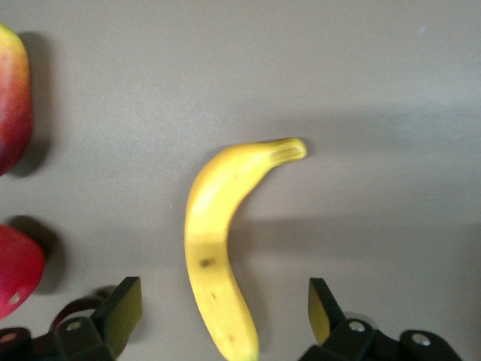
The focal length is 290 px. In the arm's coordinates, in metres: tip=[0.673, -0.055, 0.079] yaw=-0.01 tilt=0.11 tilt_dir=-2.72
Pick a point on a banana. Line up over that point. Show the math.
Banana: at (219, 241)
Spot straight below the gripper: (240, 243)
Gap right in the picture: about -0.012 m
Gap up in the picture: about 0.013 m
Picture right, in the arm's axes = (cos(yaw), sin(yaw)) = (cos(-0.01), sin(-0.01)) = (1.000, -0.010)
Picture up, in the arm's axes = (-sin(yaw), cos(yaw)) = (0.010, 1.000)
Move = gap right * picture right + gap up * picture up = -0.012 * (1.000, -0.010) + 0.013 * (0.010, 1.000) = (-0.012, 0.013) m
Target = tip + move = (0.673, -0.055) + (-0.012, 0.013) = (0.661, -0.042) m
Distance to move = sqrt((-0.012)^2 + 0.013^2) = 0.018 m
Lined up already (within 0.02 m)? 0.018 < 0.02, so yes
